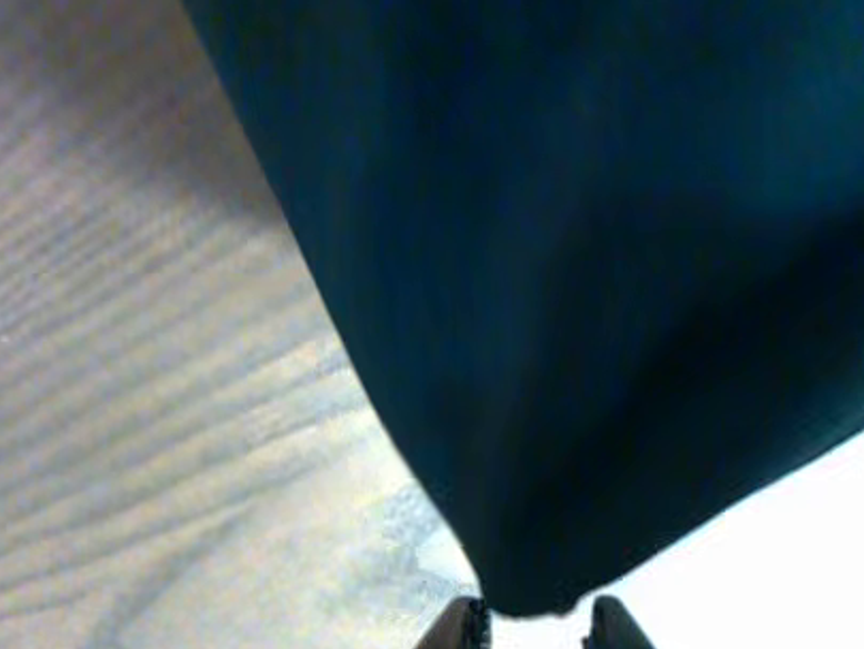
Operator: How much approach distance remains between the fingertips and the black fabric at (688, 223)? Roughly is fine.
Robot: ~0.06 metres.
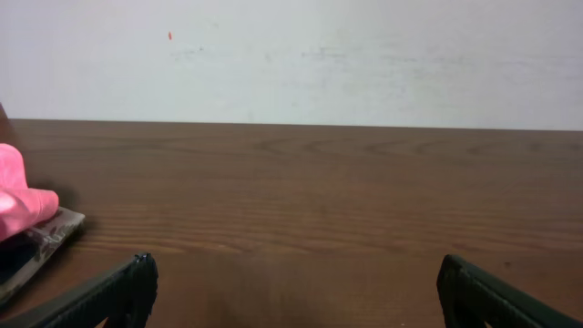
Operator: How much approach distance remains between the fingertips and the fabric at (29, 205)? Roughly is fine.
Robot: ~0.12 metres.
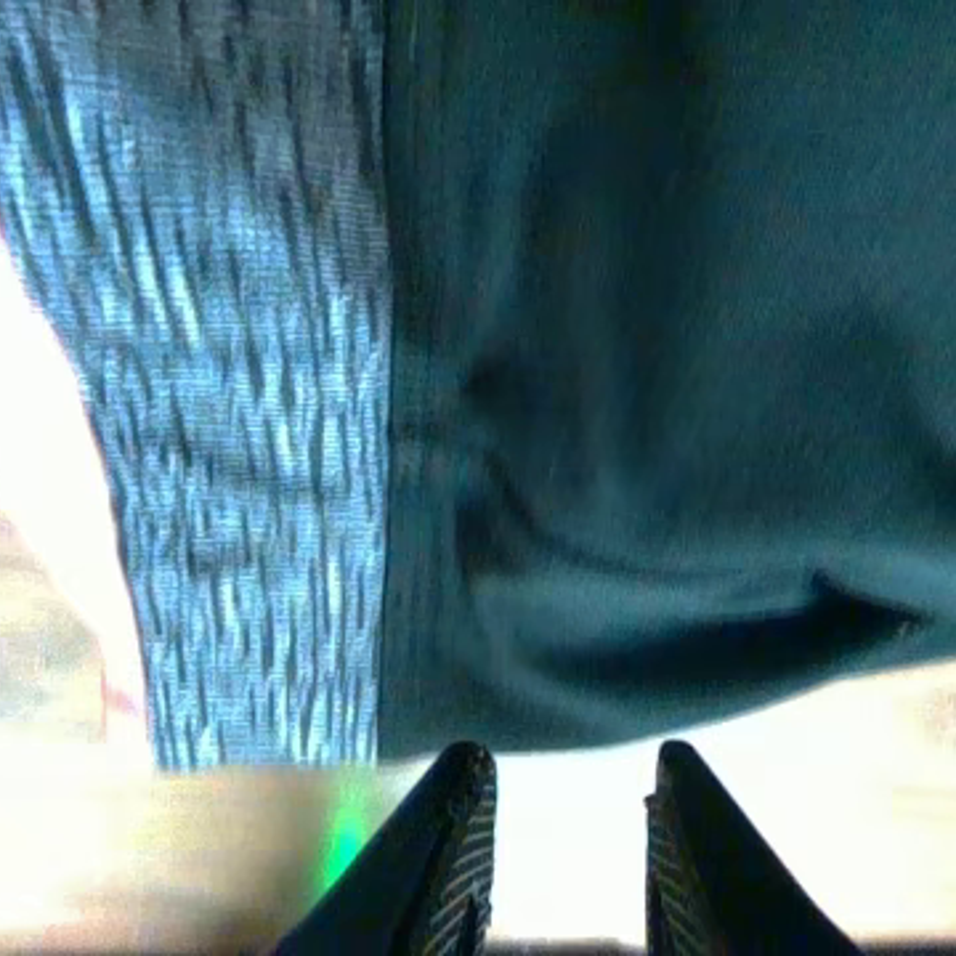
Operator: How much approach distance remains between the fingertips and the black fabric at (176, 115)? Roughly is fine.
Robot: ~0.02 metres.
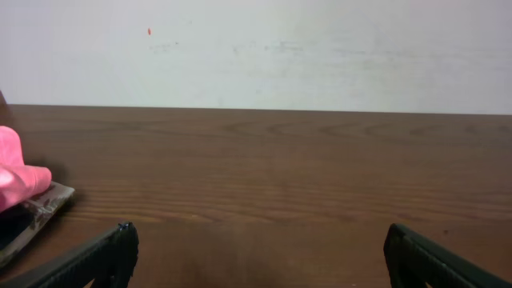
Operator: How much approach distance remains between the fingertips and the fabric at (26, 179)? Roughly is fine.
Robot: ~0.12 metres.
